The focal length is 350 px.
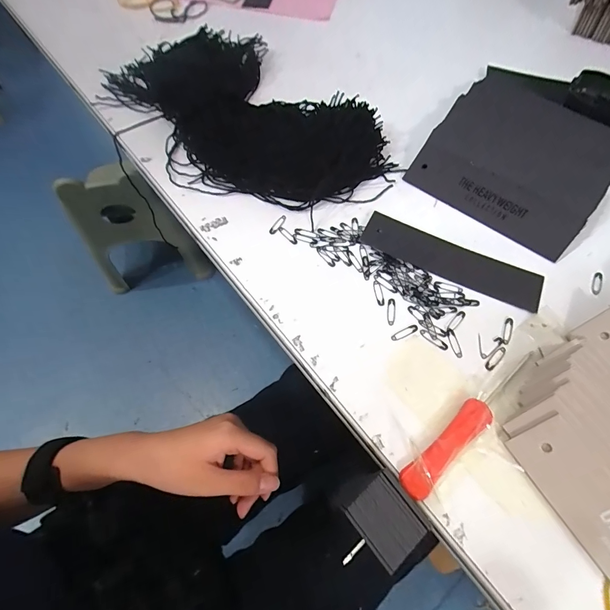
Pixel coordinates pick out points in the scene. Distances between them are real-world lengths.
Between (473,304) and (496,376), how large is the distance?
48mm

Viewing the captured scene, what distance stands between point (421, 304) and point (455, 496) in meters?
0.111

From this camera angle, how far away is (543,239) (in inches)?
9.68

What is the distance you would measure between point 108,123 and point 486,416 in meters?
0.362

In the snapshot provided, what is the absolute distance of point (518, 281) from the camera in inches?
9.40

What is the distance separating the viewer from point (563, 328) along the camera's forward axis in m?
0.222

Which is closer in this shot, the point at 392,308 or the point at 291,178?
the point at 392,308

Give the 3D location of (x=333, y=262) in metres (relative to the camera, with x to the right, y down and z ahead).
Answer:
(0.020, -0.030, 0.242)

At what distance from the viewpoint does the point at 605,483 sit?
0.543 feet

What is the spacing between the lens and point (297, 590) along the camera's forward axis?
40.9 cm

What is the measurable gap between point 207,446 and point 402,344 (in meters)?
0.178

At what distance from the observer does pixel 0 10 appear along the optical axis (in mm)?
950

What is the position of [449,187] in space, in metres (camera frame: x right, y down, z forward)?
(0.112, -0.091, 0.267)

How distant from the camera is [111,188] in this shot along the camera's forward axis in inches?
28.44

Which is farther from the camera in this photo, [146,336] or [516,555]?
[146,336]

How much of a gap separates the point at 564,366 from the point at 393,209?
0.496ft

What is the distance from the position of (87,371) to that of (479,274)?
3.671 feet

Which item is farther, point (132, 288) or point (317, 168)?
point (132, 288)

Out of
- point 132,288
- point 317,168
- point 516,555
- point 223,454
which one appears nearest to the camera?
point 516,555

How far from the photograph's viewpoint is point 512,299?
0.231m

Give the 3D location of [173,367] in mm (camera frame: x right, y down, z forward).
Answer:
(-374, 179, 984)

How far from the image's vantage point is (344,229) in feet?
0.834

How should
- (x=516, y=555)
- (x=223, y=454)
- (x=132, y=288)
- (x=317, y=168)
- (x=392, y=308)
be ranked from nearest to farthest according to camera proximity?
(x=516, y=555)
(x=392, y=308)
(x=317, y=168)
(x=223, y=454)
(x=132, y=288)
